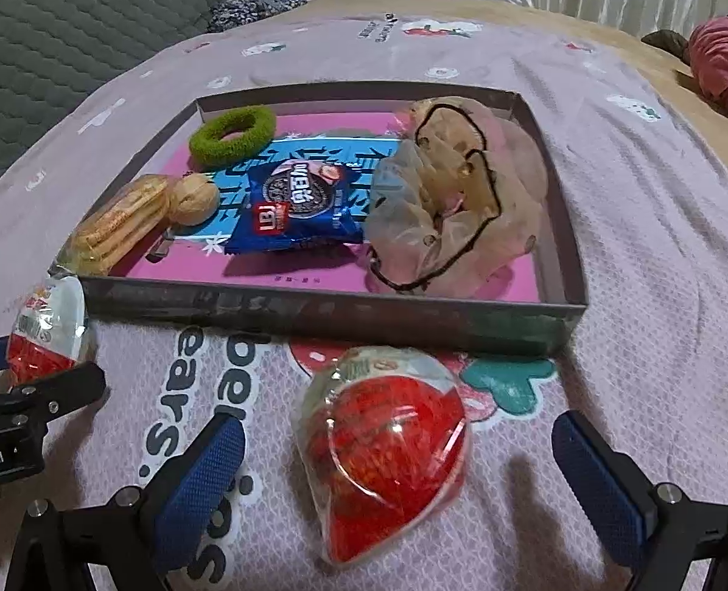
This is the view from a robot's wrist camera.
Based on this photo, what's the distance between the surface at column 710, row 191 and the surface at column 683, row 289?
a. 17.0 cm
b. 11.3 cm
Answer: a. 17.0 cm
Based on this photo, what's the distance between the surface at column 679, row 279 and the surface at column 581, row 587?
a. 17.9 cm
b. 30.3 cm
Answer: a. 17.9 cm
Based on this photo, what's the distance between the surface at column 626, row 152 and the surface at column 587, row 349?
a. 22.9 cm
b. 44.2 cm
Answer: a. 22.9 cm
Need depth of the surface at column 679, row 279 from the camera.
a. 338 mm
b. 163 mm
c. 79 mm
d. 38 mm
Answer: b. 163 mm
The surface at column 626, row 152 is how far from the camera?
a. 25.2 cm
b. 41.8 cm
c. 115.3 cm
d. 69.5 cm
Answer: a. 25.2 cm
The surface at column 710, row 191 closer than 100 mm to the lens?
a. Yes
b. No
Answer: b. No
